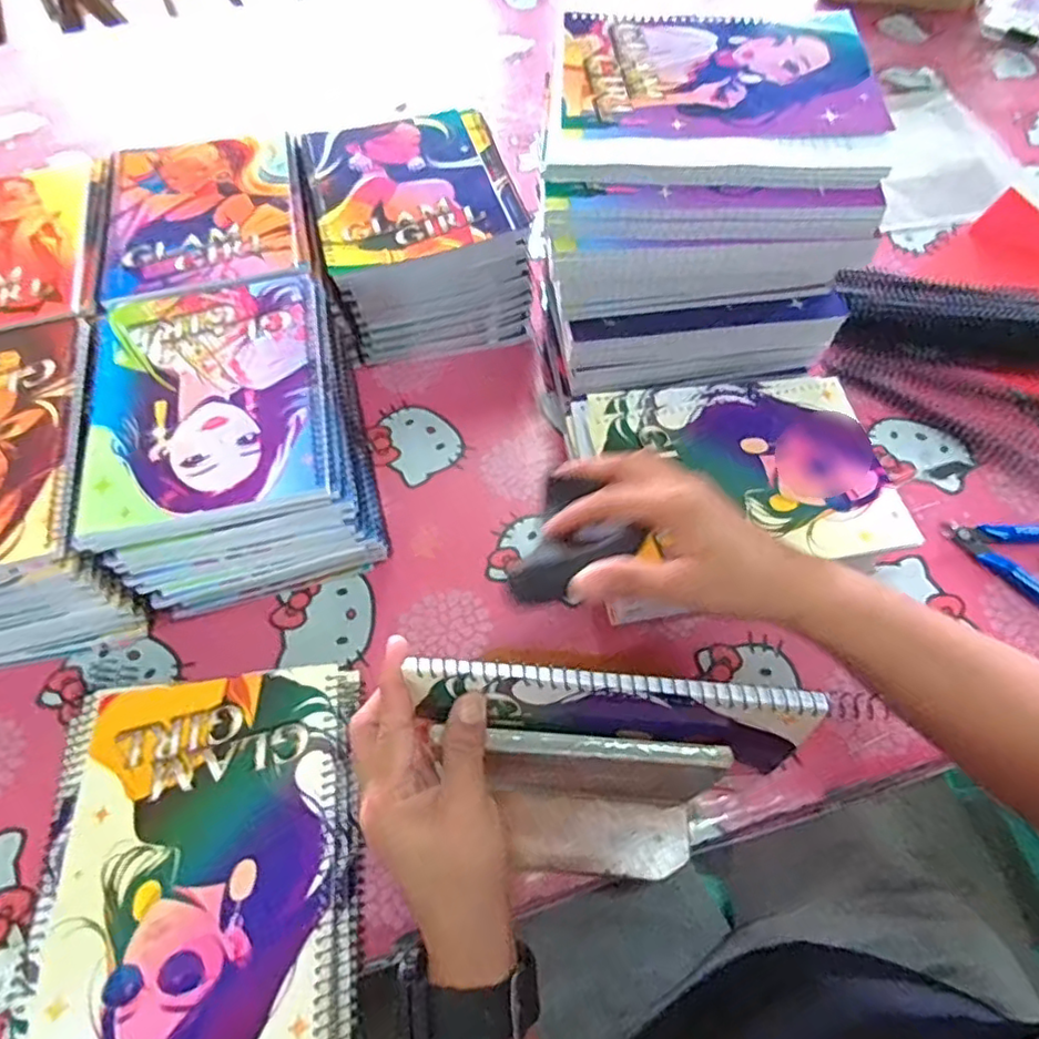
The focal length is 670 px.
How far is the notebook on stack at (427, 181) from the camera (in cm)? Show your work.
Edge pixels: (313, 208), (504, 164)
Actual size ≈ 16.6 cm
Size in pixels = sqrt((504 - 313)^2 + (208 - 164)^2) = 196 px
Depth = focal length * actual size / size in pixels = 670 * 16.6 / 196 = 56.7 cm
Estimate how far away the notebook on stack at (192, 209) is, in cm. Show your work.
Edge pixels: (104, 236), (303, 203)
Actual size ≈ 16.6 cm
Size in pixels = sqrt((303 - 104)^2 + (236 - 203)^2) = 202 px
Depth = focal length * actual size / size in pixels = 670 * 16.6 / 202 = 55.1 cm
